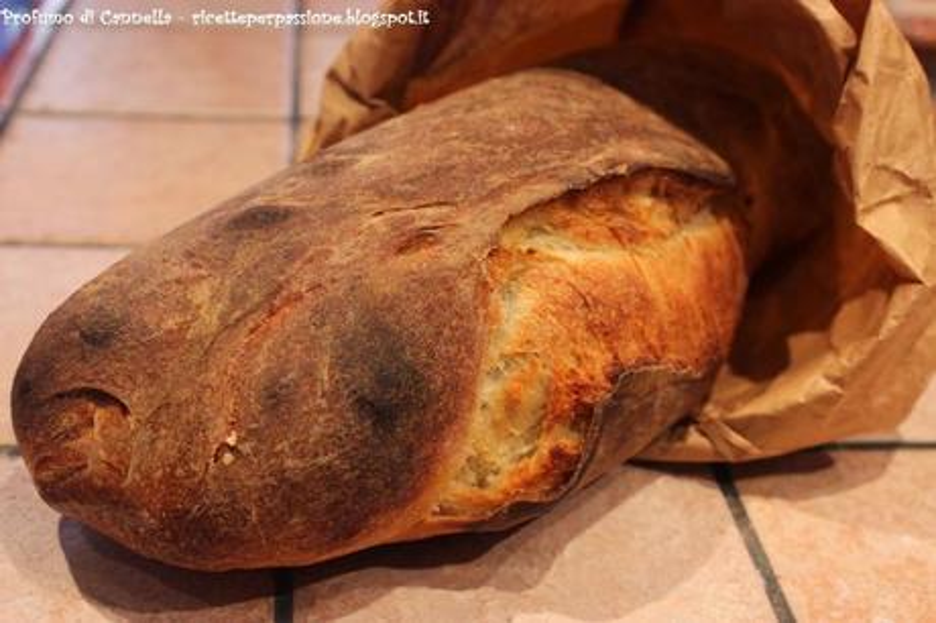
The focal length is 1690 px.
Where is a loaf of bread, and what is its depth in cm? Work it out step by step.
Pixel: (397, 332)
Endpoints: (31, 467), (739, 204)
Apparent size = √((739 − 31)² + (467 − 204)²) = 755 px
Actual size ≈ 25.0 cm
Depth = focal length × actual size / apparent size = 1690 × 25.0 / 755 = 56.0 cm
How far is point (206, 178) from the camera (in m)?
0.805
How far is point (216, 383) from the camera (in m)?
0.539
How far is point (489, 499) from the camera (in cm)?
56.6
